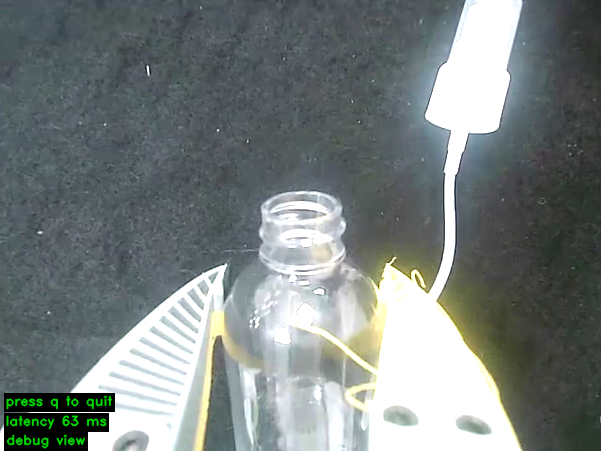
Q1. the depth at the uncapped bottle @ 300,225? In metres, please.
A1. 0.110

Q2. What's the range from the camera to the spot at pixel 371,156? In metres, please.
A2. 0.156

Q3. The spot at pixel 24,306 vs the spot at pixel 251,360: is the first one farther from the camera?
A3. yes

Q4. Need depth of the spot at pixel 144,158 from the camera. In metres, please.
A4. 0.160

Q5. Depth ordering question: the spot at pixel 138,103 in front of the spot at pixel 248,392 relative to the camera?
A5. no

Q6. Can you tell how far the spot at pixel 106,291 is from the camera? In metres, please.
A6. 0.164

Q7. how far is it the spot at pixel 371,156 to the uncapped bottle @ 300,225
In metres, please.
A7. 0.059

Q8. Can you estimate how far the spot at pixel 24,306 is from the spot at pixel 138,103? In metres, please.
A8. 0.090

